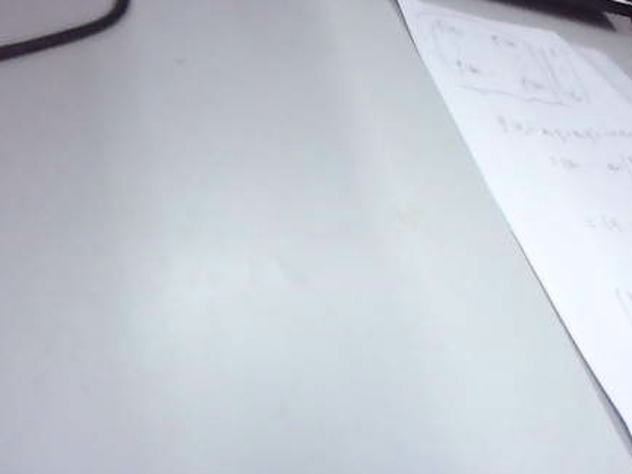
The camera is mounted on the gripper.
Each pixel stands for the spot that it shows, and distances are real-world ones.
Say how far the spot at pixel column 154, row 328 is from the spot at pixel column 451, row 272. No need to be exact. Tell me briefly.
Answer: Looks like 13cm.
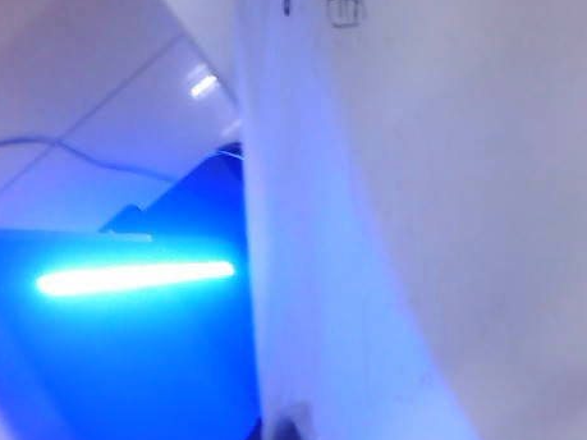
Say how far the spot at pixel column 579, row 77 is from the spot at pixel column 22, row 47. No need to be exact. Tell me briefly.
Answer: Looks like 64cm.
